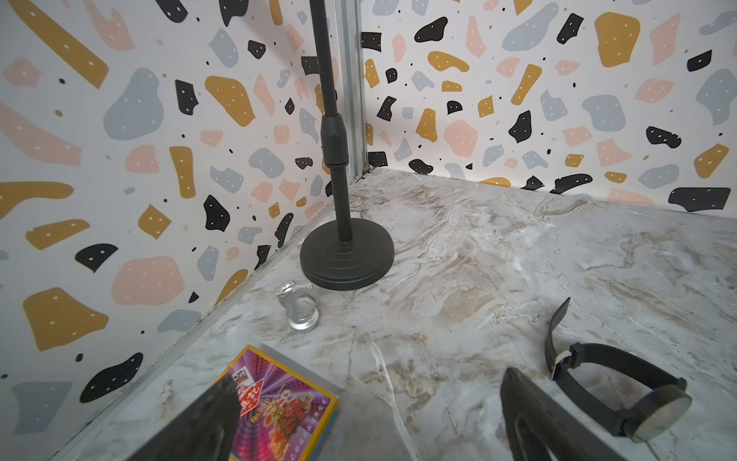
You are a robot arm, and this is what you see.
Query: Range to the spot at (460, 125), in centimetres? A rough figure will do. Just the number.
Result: 46
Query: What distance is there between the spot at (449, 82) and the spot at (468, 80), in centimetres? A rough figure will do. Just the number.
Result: 3
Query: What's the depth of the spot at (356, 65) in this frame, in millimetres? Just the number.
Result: 474
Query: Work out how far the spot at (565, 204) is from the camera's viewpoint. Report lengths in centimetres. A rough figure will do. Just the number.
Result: 38
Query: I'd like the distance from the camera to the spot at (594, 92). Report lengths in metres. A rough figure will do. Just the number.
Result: 0.37
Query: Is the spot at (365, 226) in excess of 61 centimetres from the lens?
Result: Nope.
